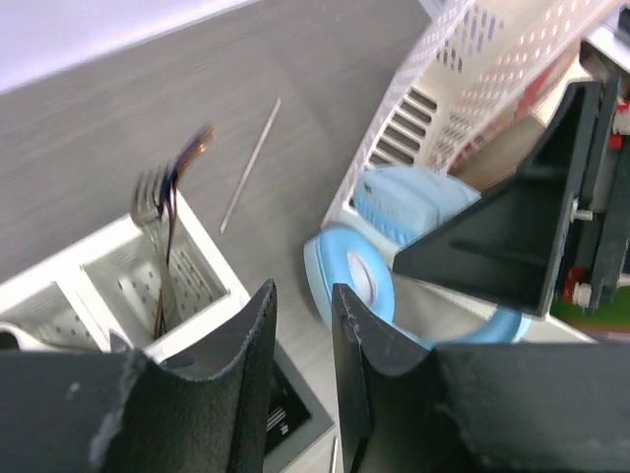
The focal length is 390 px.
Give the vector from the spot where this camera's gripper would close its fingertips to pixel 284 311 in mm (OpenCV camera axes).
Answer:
(-31, 62, 275)

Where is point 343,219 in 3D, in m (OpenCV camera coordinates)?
(0.028, -0.020, 0.396)

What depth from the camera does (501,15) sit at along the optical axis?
0.403 m

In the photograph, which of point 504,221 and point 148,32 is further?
point 148,32

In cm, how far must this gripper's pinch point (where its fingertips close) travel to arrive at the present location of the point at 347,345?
6.5

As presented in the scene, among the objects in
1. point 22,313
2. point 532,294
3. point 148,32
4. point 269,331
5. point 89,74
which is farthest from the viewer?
point 148,32

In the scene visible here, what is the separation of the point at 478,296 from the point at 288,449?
17.9cm

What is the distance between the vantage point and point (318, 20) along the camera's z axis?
0.523 m

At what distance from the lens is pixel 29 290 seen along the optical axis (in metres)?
0.258

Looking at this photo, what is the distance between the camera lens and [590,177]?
0.153 m

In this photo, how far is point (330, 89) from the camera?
502mm

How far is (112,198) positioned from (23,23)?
7.19 inches

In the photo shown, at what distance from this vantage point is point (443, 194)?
325mm

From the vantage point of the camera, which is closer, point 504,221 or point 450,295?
point 504,221

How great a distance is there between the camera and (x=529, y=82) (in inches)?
14.10

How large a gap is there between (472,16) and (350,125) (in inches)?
7.01

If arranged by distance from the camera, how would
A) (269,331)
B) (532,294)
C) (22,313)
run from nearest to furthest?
1. (269,331)
2. (532,294)
3. (22,313)

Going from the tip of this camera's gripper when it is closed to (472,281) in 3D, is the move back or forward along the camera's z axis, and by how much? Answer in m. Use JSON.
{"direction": "forward", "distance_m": 0.041}

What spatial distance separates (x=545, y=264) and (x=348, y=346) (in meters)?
0.124

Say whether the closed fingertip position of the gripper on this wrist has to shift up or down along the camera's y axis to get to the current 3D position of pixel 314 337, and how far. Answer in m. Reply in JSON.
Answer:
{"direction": "down", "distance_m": 0.091}

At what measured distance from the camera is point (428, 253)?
0.668 feet

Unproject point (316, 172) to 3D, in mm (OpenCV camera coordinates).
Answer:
(1, -80, 471)

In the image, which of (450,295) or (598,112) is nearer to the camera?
(598,112)

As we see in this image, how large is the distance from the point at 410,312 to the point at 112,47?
0.467 meters

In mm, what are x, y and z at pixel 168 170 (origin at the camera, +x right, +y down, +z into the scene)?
(-97, -45, 254)

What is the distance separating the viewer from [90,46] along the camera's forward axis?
43.3cm

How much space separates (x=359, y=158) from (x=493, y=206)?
0.884 feet
